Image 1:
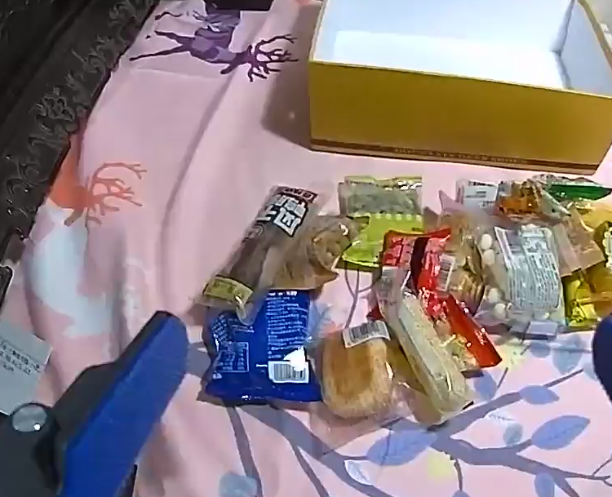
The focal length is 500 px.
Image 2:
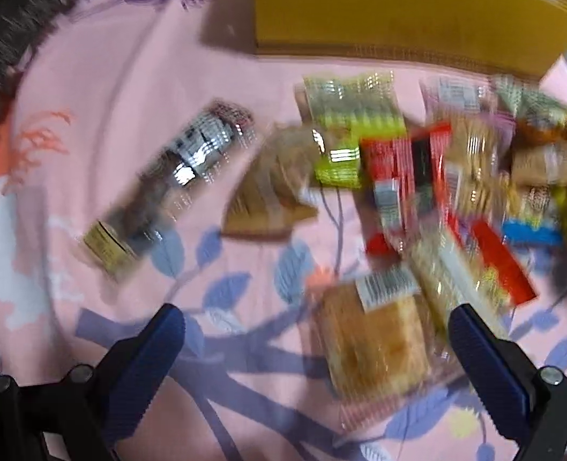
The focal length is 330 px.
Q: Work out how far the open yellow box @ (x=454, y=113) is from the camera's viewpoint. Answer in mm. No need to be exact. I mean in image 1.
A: 451 mm
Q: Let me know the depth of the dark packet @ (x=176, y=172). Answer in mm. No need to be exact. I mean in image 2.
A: 208 mm
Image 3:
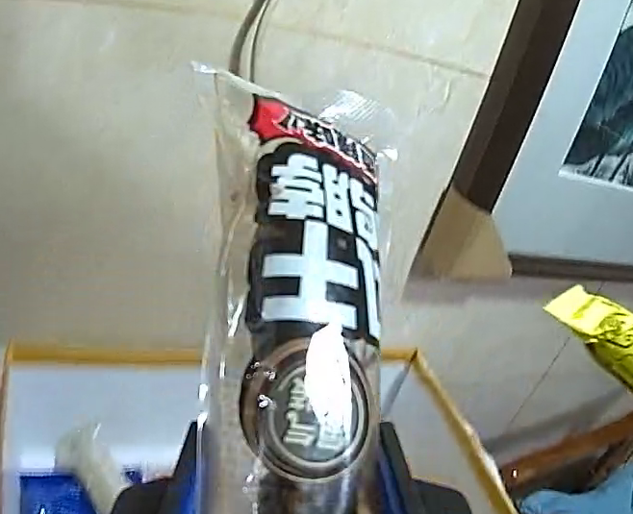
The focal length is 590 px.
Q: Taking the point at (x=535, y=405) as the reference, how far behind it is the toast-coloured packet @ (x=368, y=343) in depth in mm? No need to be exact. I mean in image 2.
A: 105 mm
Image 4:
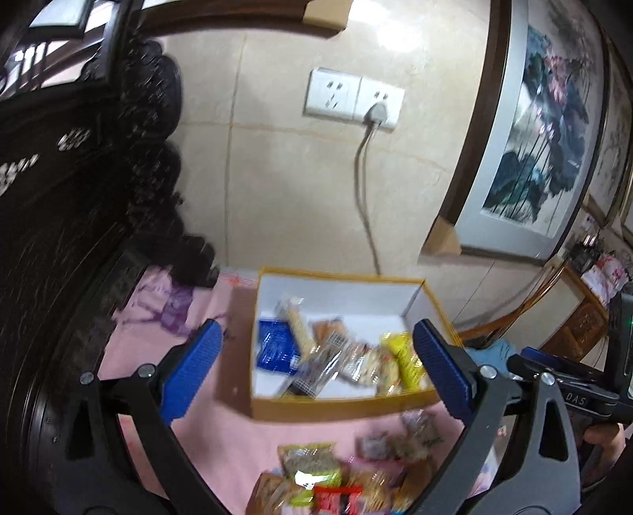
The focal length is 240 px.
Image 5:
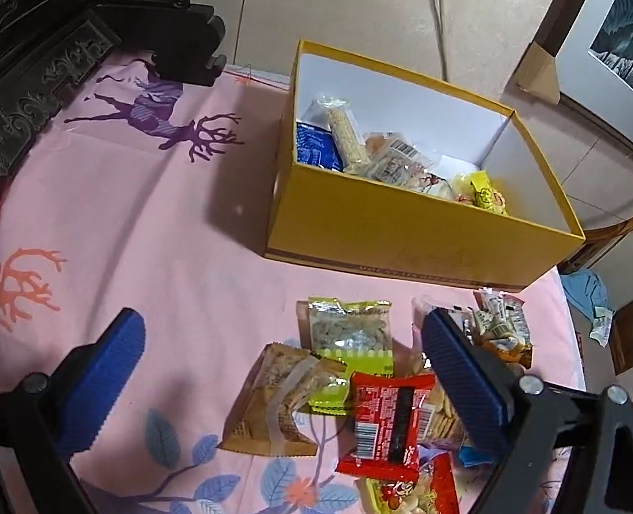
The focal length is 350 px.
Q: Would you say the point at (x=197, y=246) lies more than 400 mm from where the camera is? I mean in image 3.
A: yes
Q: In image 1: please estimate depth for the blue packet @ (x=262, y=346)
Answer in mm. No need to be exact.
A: 390 mm
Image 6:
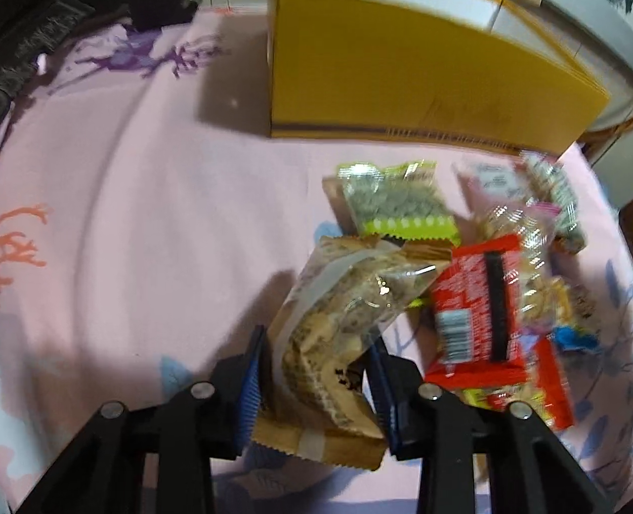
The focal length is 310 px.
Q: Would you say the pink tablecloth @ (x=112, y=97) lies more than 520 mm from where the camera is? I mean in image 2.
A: no
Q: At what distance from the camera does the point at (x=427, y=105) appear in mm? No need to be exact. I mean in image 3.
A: 505 mm
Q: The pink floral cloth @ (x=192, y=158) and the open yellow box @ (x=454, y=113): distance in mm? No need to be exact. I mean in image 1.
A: 279 mm
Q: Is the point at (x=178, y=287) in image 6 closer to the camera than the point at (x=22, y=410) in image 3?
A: yes
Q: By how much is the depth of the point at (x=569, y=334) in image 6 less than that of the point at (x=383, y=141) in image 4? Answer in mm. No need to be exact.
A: 259 mm
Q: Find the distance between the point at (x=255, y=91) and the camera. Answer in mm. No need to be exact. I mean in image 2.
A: 261 mm
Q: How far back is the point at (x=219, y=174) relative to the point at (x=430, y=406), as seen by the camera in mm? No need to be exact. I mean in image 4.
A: 91 mm
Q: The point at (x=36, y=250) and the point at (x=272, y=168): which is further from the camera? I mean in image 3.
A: the point at (x=36, y=250)
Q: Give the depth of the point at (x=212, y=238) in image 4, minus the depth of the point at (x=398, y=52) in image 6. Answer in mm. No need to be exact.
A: 353 mm
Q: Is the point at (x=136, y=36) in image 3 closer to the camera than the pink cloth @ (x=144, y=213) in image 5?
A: no
